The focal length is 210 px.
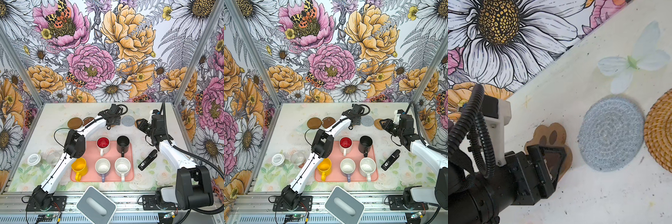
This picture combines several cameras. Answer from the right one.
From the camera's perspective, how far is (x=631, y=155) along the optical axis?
26.5 centimetres

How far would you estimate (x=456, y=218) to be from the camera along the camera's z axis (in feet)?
0.648

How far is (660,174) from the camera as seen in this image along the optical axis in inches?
9.37

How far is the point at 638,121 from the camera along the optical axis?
278 millimetres

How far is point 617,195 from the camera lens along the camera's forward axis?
261mm

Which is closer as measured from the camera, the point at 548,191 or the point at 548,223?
the point at 548,191

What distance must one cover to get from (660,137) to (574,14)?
0.284 metres

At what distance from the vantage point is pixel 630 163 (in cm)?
26.6

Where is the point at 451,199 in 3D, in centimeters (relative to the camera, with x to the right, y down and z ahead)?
(-11.0, 8.4, 20.2)

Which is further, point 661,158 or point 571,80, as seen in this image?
point 571,80

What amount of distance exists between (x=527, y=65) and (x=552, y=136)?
212mm

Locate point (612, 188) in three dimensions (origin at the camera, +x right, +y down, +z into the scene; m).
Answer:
(0.070, 0.097, 0.268)

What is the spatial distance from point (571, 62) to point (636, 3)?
0.144 meters

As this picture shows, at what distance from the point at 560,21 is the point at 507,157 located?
0.287 m

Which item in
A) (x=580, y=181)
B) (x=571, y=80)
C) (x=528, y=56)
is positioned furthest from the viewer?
(x=528, y=56)

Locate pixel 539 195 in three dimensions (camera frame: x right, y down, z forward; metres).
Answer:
(-0.026, 0.102, 0.257)

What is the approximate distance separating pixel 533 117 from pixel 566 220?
218 mm

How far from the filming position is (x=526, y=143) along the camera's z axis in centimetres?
42.8

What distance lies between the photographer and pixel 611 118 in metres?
0.309

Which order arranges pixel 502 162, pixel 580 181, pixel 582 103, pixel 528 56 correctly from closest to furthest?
pixel 502 162 → pixel 580 181 → pixel 582 103 → pixel 528 56

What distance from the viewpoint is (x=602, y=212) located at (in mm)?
264

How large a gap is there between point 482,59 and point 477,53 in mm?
17

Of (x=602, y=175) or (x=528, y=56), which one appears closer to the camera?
(x=602, y=175)
